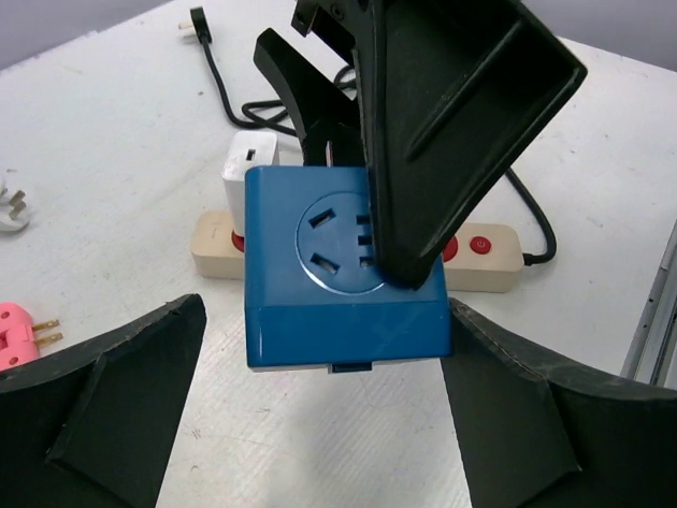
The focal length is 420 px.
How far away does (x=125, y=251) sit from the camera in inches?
13.61

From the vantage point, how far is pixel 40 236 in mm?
354

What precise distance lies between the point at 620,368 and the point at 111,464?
322 millimetres

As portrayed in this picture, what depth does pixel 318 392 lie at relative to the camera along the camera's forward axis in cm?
27.9

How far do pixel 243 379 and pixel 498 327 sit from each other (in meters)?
0.213

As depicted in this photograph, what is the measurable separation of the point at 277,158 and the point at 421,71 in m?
0.184

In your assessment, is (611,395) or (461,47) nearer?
(611,395)

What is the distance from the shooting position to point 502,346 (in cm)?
9.7

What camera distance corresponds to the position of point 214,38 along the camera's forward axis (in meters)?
0.560

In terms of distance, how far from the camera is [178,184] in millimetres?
394

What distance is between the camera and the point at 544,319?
31.5cm

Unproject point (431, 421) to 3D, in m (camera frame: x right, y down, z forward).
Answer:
(0.060, 0.108, 0.270)

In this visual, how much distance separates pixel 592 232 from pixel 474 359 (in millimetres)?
323

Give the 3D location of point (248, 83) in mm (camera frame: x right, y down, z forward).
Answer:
(-106, -201, 495)

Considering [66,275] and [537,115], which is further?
[66,275]

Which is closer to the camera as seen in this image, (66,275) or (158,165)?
(66,275)

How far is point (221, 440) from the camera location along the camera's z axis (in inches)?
10.22
